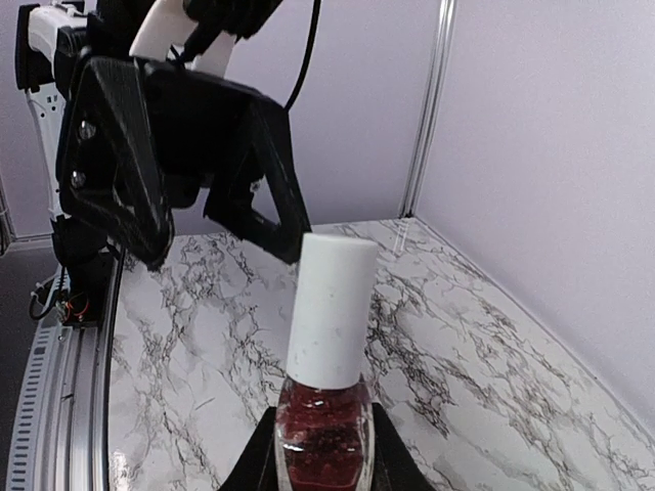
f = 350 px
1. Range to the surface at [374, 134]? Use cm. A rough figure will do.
Roughly 84cm.
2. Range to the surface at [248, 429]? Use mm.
Somewhere near 356mm.
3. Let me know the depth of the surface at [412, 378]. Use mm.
Maybe 447mm.
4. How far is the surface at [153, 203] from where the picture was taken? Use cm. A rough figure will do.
It's roughly 9cm from the lens.
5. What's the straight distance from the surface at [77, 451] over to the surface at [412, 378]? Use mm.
Just about 433mm.
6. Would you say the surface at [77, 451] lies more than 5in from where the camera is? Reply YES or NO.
YES.
